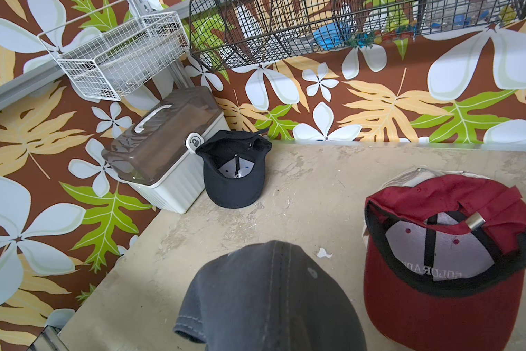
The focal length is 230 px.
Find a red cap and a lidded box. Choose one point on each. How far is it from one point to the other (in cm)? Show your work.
Red cap: pixel (448, 281), depth: about 32.7 cm
Lidded box: pixel (168, 143), depth: about 62.6 cm
Gap in the image plane: about 59.5 cm
Depth gap = 62.6 - 32.7 = 29.9 cm
Straight-line distance = sqrt(gap in the image plane^2 + depth gap^2) = sqrt(59.5^2 + 29.9^2) = 66.6 cm
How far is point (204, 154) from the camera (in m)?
0.66
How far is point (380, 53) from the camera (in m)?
0.51
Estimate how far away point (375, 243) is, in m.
0.34
